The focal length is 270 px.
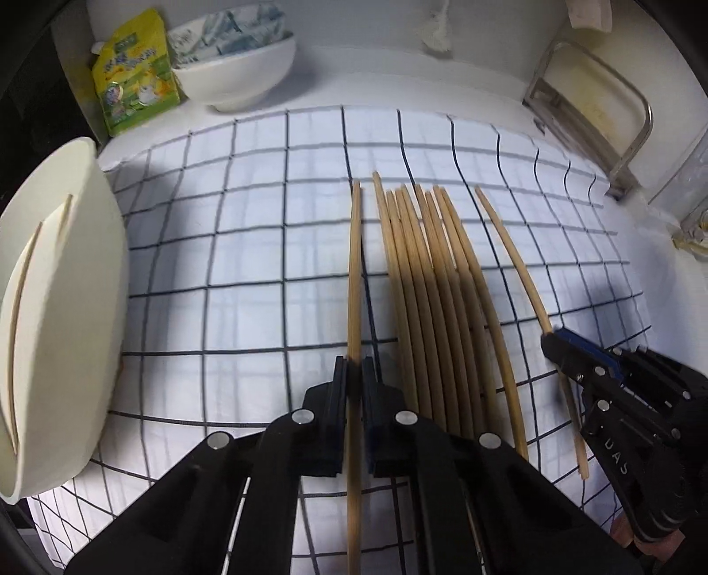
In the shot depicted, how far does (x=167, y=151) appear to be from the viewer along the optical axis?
18.1 cm

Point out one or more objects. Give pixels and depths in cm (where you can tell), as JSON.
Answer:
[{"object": "white bowl", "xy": [239, 66]}, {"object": "yellow-green pouch", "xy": [133, 74]}, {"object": "cream utensil holder", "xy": [57, 310]}, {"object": "checked cloth", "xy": [248, 283], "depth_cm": 14.8}]

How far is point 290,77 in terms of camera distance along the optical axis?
26.6 cm

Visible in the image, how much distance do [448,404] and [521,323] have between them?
75 mm

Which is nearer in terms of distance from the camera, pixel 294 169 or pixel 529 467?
pixel 529 467

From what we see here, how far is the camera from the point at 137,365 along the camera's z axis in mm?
122

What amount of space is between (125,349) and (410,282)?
18.5 centimetres

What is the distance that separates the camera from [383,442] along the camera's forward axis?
0.230 ft

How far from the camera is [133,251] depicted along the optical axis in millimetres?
151

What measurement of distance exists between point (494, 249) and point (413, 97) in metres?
0.230

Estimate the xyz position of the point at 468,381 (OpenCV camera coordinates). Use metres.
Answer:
(0.062, 0.046, 0.133)

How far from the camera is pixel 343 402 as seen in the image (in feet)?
0.285

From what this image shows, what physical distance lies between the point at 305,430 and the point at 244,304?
9.2cm

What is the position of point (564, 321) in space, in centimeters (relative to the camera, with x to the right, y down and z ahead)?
(15.5, 1.9, 15.4)

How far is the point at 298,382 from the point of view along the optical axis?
13.0 centimetres

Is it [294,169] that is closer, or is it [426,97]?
[294,169]

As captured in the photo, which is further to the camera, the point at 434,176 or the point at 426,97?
the point at 426,97

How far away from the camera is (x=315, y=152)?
192mm
